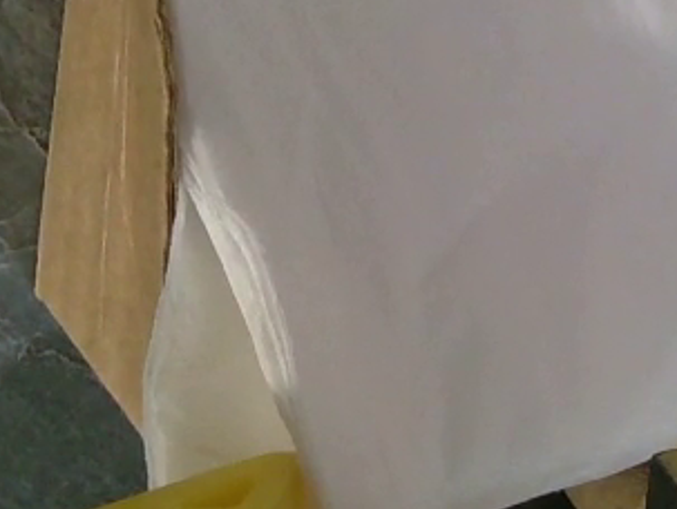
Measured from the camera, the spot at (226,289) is 0.098 m away.
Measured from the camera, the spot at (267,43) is 0.102 m away.
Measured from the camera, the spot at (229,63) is 0.098 m away.
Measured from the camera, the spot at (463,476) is 0.121 m away.
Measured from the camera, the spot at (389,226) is 0.115 m away.
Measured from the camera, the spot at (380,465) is 0.112 m away.
